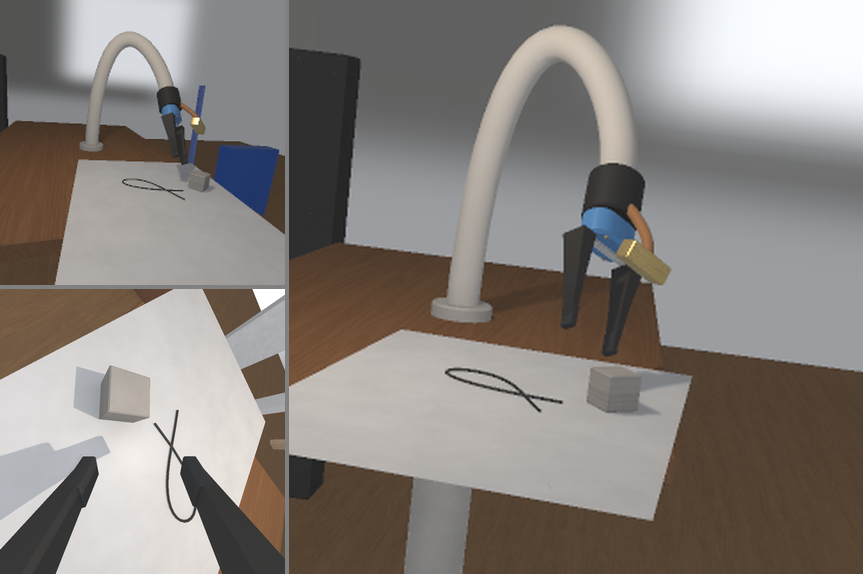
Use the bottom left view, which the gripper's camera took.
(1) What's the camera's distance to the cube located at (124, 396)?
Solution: 11.1 cm.
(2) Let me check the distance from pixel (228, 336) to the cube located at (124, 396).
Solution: 232.4 cm.
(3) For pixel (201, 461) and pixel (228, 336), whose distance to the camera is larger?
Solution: Pixel (228, 336).
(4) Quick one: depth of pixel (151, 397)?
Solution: 17.6 cm.
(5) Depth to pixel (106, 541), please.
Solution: 13.4 cm.
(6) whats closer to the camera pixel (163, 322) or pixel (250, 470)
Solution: Pixel (163, 322).
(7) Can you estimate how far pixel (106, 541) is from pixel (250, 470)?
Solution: 34.6 cm.
